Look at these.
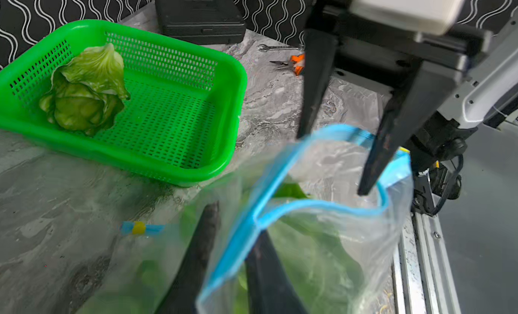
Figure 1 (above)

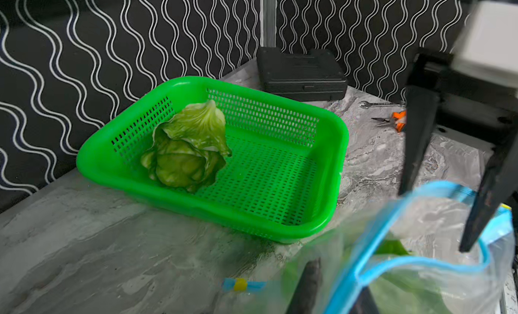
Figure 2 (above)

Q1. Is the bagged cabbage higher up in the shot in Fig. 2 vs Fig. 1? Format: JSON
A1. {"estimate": "no"}

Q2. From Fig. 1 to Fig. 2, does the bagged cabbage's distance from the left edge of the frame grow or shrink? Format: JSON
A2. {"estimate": "grow"}

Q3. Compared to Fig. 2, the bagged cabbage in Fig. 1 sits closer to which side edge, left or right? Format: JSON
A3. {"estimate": "left"}

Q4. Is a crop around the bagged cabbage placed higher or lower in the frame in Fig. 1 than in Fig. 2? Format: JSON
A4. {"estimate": "higher"}

